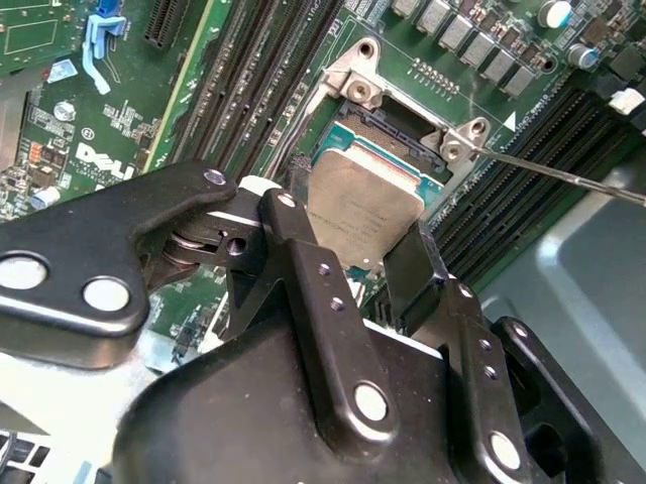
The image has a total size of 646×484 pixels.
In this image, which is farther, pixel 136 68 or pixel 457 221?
pixel 457 221

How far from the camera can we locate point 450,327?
0.102 metres

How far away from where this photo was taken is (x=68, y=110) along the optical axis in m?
0.160

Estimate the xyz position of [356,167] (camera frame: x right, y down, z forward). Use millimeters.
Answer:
(12, -25, 137)

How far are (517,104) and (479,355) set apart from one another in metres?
0.114

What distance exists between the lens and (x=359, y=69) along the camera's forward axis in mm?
149

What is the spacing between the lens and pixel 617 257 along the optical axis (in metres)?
0.161

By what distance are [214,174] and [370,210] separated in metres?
0.061

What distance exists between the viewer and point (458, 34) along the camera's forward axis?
0.138 metres

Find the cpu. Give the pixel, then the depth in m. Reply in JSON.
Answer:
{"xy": [365, 197], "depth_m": 0.143}

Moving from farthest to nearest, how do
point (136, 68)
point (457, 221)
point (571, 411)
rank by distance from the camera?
point (457, 221) > point (136, 68) > point (571, 411)

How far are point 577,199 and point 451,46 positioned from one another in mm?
97

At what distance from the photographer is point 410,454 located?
0.212 feet

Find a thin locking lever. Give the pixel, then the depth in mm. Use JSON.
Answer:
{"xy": [551, 173], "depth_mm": 126}

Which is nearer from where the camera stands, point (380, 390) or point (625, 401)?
point (380, 390)

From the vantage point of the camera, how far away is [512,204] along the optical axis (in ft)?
0.592

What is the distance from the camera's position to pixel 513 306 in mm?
191

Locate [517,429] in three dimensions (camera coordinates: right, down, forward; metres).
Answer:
(0.037, 0.036, 0.074)

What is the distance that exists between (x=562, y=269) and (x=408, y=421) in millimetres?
146
